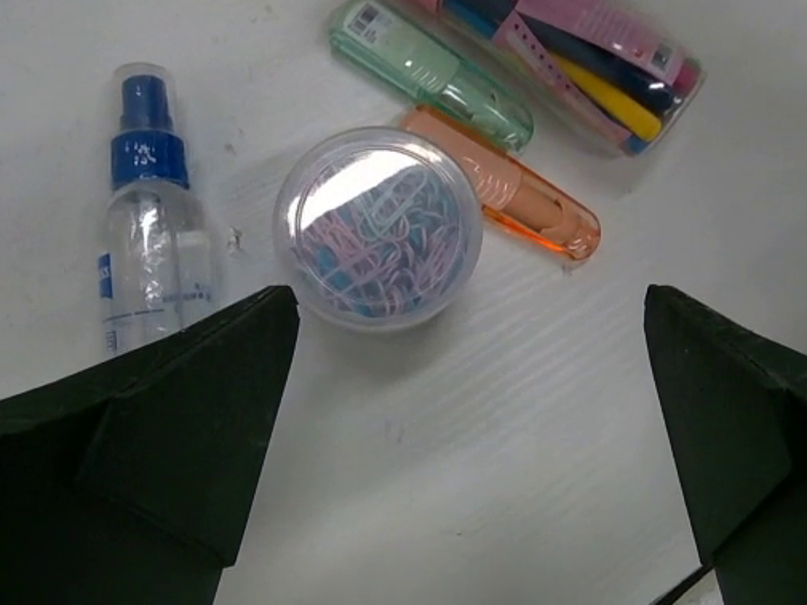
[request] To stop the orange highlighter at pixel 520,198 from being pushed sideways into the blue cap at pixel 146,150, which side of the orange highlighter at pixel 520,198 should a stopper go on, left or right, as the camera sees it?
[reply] Left.
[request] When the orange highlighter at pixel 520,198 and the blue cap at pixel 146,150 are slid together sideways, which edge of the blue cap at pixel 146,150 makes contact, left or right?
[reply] Right.
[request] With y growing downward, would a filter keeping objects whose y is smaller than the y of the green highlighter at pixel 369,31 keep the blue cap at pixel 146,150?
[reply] No.
